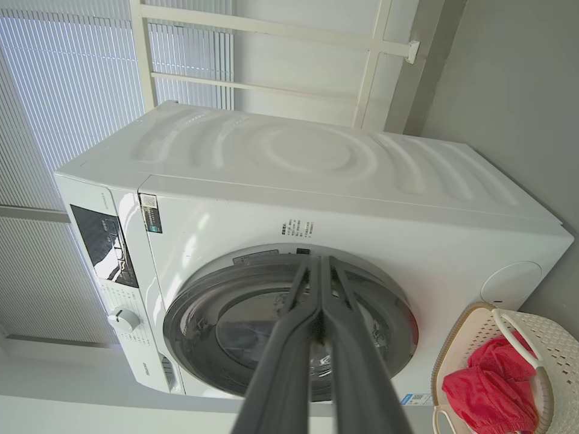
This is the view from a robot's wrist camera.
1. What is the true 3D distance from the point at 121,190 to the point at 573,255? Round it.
0.7 m.
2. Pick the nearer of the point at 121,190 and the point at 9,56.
The point at 121,190.
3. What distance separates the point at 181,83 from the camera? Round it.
1.2 m.
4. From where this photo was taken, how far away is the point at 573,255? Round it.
0.4 m.
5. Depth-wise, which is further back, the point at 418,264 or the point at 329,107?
The point at 329,107.
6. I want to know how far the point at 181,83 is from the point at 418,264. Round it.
1.2 m.
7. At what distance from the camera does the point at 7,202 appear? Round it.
1.6 m.
